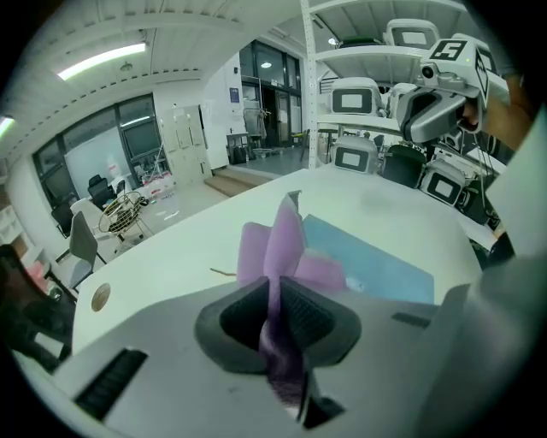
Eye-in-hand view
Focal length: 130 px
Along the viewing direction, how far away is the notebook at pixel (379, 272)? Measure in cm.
Close to 11.9cm.
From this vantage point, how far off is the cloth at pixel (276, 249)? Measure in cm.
12.0cm from the camera.
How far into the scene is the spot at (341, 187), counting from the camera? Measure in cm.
Estimated at 35.9cm.
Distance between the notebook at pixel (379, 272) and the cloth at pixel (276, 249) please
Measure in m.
0.129m or so.
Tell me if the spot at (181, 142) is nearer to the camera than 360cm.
yes
